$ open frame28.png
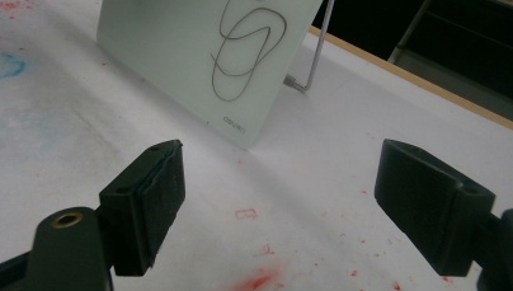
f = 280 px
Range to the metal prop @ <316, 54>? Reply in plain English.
The depth of the metal prop @ <316, 54> is 0.27 m.
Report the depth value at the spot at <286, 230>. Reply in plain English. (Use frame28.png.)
The camera is separated from the spot at <286, 230> by 0.18 m.
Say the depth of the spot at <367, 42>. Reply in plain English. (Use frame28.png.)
The spot at <367, 42> lies at roughly 1.61 m from the camera.
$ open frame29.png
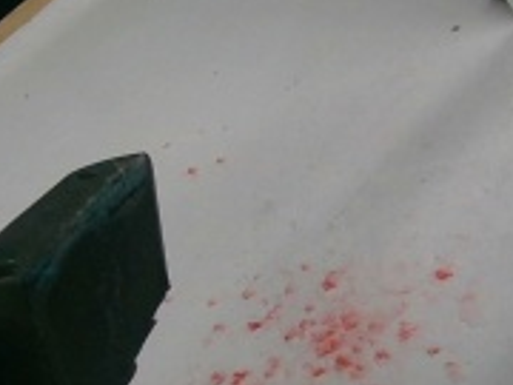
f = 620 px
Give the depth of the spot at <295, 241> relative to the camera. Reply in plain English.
The distance between the lens and the spot at <295, 241> is 0.19 m.
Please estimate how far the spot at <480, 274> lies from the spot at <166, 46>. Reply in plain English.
A straight line from the spot at <480, 274> to the spot at <166, 46> would be 0.20 m long.
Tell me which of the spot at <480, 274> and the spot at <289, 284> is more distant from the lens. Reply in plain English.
Comparing the spot at <289, 284> and the spot at <480, 274>, the more distant object is the spot at <289, 284>.
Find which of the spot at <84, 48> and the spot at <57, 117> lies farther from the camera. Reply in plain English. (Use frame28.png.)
Out of the spot at <84, 48> and the spot at <57, 117>, the one further from the camera is the spot at <84, 48>.
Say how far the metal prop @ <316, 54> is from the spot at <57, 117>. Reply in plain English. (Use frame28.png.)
The distance from the metal prop @ <316, 54> to the spot at <57, 117> is 0.23 m.
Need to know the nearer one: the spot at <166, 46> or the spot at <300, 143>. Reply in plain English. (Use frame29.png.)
Comparing the spot at <166, 46> and the spot at <300, 143>, the smaller distance from the camera belongs to the spot at <300, 143>.
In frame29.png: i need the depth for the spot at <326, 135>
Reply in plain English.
From where the picture was taken, the spot at <326, 135> is about 0.21 m away.
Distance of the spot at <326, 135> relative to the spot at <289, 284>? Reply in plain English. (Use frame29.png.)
distance from the spot at <289, 284> to the spot at <326, 135> is roughly 0.06 m
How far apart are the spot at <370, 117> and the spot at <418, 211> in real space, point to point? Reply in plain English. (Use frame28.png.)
The real-world distance between the spot at <370, 117> and the spot at <418, 211> is approximately 0.24 m.
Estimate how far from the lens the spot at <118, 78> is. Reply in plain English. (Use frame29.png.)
From the lens, the spot at <118, 78> is about 0.31 m away.
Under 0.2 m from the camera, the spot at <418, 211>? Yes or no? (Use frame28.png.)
yes
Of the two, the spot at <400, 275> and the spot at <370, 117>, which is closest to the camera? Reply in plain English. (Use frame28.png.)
Of the spot at <400, 275> and the spot at <370, 117>, nearest the camera position is the spot at <400, 275>.
